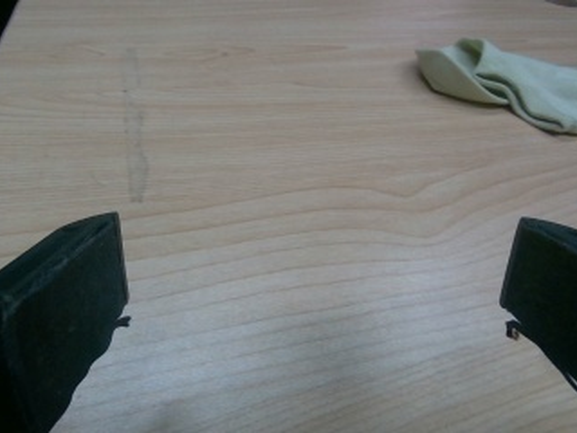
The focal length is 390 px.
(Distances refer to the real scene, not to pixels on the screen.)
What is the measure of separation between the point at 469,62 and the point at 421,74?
0.03m

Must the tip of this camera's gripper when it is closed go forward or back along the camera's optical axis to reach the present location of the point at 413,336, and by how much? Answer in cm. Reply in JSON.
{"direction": "forward", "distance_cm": 2.2}

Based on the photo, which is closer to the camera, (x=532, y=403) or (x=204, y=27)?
(x=532, y=403)

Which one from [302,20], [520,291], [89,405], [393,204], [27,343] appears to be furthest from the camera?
[302,20]

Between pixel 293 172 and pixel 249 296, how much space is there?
0.07 meters

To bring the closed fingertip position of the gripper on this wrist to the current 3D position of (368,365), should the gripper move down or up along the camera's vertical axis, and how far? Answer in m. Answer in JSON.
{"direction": "down", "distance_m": 0.040}

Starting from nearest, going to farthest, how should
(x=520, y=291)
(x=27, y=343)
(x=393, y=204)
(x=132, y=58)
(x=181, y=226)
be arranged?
(x=27, y=343), (x=520, y=291), (x=181, y=226), (x=393, y=204), (x=132, y=58)

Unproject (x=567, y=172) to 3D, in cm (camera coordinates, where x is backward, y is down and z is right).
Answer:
(-21.4, -2.4, 15.0)

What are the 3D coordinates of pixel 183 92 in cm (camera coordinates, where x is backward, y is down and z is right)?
(-23.3, -7.4, -6.4)

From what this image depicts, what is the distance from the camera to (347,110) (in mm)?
236

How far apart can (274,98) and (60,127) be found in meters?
0.12

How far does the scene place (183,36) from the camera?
289 mm

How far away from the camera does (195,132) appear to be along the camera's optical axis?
206 mm

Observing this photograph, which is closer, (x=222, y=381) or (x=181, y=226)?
(x=222, y=381)

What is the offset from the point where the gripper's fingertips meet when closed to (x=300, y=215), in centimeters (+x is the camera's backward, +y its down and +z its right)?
(-5.7, -0.8, -0.2)

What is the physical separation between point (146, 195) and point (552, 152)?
222 millimetres

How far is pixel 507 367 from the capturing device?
131mm

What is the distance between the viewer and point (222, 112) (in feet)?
0.73

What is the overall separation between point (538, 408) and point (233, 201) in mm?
132

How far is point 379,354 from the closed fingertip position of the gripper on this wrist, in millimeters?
47

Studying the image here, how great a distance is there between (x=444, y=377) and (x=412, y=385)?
0.038 ft

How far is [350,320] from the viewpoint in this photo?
137mm

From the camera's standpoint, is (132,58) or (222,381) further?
(132,58)

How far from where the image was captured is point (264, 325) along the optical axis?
0.13 m

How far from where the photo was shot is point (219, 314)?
0.13 m

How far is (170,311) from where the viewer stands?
0.436 ft

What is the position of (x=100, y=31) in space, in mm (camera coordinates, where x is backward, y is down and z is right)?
(-284, -137, -140)
